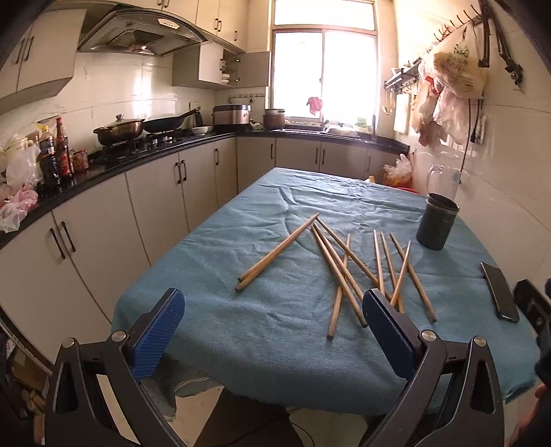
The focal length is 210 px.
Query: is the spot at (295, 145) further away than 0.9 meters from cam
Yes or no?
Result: Yes.
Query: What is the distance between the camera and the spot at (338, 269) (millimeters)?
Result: 287 millimeters.
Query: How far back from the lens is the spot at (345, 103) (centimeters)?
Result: 179.4 centimeters.
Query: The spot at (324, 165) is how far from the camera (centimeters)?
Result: 159.7 centimeters.
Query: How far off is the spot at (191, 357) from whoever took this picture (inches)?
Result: 7.2 inches.
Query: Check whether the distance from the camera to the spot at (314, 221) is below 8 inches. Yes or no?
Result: No.
